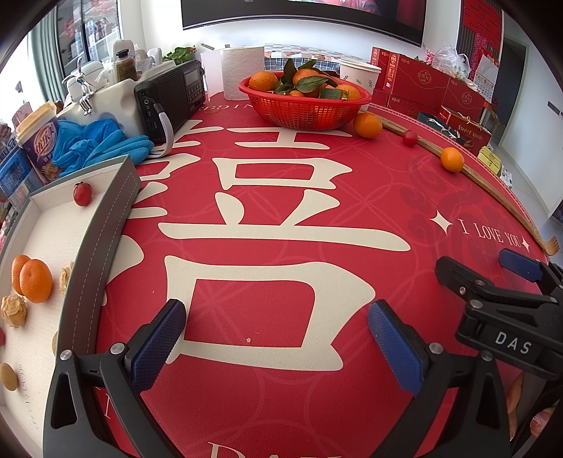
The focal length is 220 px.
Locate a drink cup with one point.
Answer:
[39, 141]

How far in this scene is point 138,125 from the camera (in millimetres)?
197

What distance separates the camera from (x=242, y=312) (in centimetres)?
11.1

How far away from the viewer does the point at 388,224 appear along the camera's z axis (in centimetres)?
14.8

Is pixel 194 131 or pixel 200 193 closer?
pixel 200 193

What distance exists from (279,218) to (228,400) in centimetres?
11.8

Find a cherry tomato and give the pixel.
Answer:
[82, 193]

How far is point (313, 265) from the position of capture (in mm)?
128

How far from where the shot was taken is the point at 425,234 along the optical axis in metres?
0.143

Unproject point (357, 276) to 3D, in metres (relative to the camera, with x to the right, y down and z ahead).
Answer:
(0.049, 0.022, 0.123)

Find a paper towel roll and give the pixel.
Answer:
(241, 73)

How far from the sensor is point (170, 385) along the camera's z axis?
0.085 meters

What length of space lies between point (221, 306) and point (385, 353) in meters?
0.089

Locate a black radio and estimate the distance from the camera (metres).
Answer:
[175,97], 0.209 metres

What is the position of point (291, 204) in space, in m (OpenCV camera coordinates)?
(0.011, -0.027, 0.158)

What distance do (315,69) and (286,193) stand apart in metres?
0.170

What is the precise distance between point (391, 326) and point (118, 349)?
0.115m

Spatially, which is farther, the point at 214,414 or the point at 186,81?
the point at 186,81

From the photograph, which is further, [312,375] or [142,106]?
[142,106]

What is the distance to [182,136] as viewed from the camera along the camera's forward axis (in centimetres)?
23.2

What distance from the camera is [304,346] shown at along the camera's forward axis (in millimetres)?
101

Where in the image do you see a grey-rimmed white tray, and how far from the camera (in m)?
(106, 225), 0.118 m
